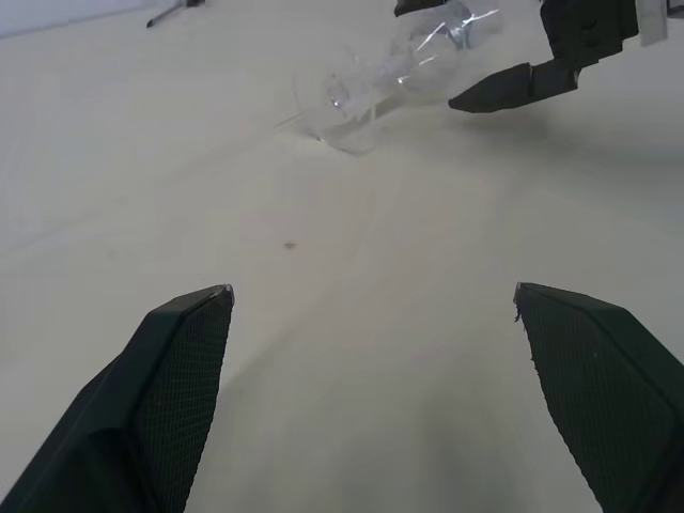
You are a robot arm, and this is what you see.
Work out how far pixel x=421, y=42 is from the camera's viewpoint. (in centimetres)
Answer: about 29.8 centimetres
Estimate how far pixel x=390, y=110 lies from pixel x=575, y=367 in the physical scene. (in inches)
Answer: about 9.9 inches
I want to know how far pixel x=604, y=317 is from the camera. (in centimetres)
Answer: about 7.3 centimetres
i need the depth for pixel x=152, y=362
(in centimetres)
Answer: about 6.4 centimetres
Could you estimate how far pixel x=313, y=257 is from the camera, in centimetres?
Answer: about 20.3 centimetres
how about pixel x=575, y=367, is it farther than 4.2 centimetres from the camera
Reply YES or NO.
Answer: YES
